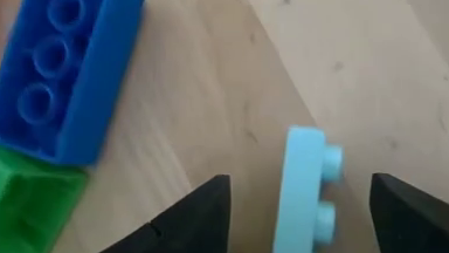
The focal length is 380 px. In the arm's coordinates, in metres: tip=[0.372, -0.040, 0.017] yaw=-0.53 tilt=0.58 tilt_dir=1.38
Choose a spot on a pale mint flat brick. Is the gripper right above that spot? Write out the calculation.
Pale mint flat brick: pixel (304, 239)
Spot straight below the gripper: (298, 188)
Gap right in the picture: about 0.003 m
Gap up in the picture: about -0.012 m
Picture right, in the arm's axes = (cos(yaw), sin(yaw)) = (cos(-0.53), sin(-0.53)) = (0.863, -0.506)
Picture up, in the arm's axes = (-sin(yaw), cos(yaw)) = (0.506, 0.863)
Move = gap right * picture right + gap up * picture up = 0.003 * (0.863, -0.506) + (-0.012) * (0.506, 0.863) = (-0.003, -0.012) m
New position = tip + move = (0.372, -0.040) + (-0.003, -0.012) = (0.369, -0.052) m
Distance to move = sqrt((-0.003)^2 + (-0.012)^2) = 0.012 m
Lined up (within 0.02 m)? 0.012 < 0.02, so yes
